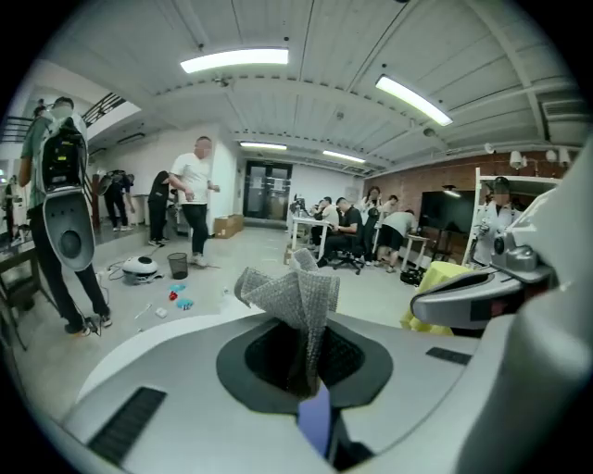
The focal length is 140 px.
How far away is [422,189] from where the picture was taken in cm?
260.4

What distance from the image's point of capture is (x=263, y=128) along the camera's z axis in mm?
2919

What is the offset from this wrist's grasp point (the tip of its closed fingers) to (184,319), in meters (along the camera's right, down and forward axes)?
(-0.265, 0.128, 0.129)

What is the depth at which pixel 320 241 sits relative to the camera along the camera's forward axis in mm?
2968

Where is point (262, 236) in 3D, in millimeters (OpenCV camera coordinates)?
(-984, -89, 3736)

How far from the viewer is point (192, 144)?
8.068ft

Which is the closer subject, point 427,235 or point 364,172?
point 427,235

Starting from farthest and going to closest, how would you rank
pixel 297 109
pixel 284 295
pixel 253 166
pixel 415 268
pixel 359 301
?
1. pixel 253 166
2. pixel 415 268
3. pixel 297 109
4. pixel 359 301
5. pixel 284 295

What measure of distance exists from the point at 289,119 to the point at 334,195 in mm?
3183

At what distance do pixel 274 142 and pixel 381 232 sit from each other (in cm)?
344.5

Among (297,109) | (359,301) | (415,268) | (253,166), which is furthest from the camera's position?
(253,166)

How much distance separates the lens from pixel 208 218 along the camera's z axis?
9.284ft

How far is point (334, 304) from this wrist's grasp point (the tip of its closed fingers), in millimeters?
25

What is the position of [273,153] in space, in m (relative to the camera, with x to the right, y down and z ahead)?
(-0.839, -2.897, 4.210)

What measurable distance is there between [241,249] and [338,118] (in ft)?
10.720

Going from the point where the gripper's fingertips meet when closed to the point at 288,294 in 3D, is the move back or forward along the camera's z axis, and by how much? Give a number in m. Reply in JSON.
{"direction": "back", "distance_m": 0.032}

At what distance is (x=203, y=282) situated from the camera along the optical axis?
138.4 centimetres

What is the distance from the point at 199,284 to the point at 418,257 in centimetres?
408.6

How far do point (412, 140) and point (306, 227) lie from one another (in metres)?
3.435

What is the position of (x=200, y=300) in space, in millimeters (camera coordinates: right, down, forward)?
(-936, 578, 1117)

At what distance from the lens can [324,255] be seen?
2282 millimetres

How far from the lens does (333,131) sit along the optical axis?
2816mm

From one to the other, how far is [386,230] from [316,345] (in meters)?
2.782

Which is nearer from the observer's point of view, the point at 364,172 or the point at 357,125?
the point at 357,125

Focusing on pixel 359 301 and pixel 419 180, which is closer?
pixel 359 301

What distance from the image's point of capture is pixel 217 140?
256.8cm

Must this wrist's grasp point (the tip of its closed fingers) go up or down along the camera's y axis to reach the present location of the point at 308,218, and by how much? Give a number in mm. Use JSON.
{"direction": "up", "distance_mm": 406}
